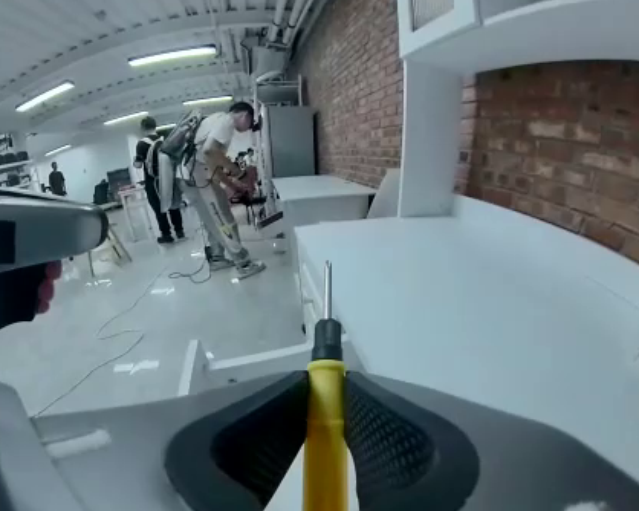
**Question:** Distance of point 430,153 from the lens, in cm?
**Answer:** Looks like 70.8cm.

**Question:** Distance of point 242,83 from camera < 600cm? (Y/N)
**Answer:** Y.

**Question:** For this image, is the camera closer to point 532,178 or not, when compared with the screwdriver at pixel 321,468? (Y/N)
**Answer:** N.

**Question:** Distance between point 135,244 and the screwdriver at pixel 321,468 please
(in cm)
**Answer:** Roughly 420.3cm in a straight line.

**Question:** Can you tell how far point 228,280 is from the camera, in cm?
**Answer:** 200.4cm or so.

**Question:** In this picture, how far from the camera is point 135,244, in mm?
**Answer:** Looks like 3123mm.

